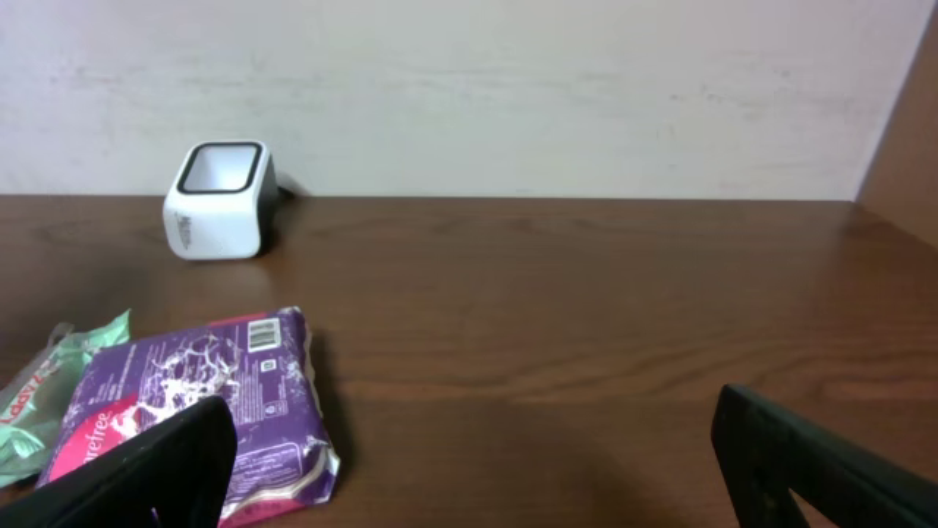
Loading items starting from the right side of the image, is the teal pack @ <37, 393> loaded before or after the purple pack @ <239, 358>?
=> after
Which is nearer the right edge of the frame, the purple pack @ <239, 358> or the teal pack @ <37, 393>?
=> the purple pack
